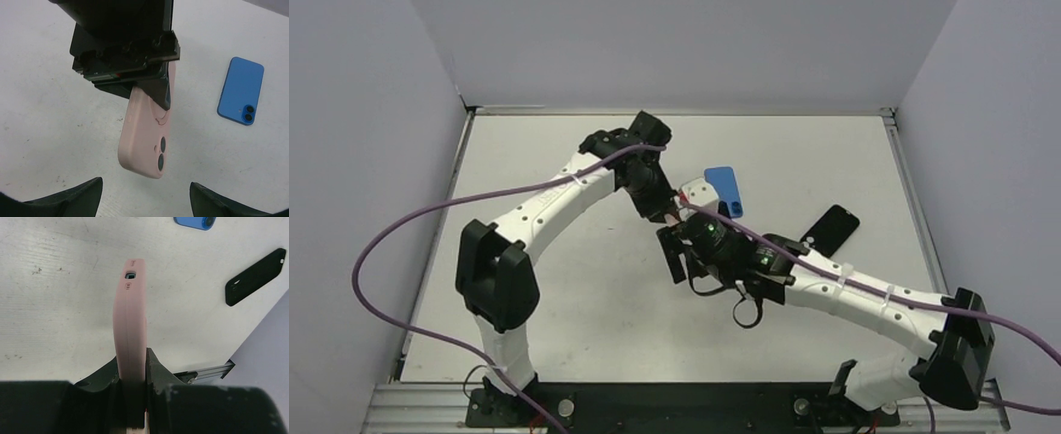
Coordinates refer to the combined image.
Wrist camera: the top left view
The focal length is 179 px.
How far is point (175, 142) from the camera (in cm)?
31.7
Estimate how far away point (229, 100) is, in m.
0.327
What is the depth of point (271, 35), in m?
0.362
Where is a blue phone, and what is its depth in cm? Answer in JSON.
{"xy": [240, 90], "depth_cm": 33.0}
